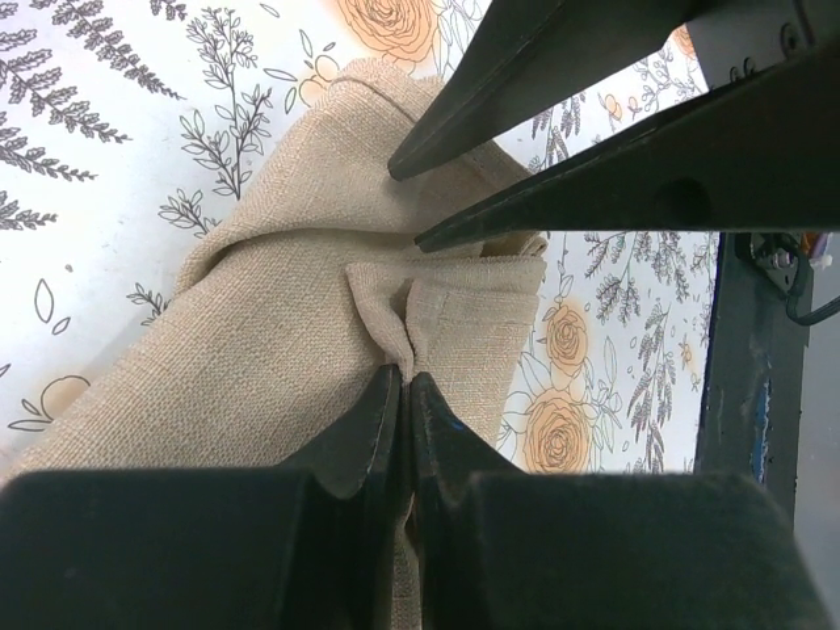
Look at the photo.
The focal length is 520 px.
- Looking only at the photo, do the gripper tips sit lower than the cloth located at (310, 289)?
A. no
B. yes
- B.
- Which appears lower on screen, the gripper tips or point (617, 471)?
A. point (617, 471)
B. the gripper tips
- A.
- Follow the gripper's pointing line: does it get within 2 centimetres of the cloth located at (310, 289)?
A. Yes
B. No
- B.
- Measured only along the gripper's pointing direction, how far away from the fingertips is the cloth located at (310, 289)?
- 1.0 centimetres
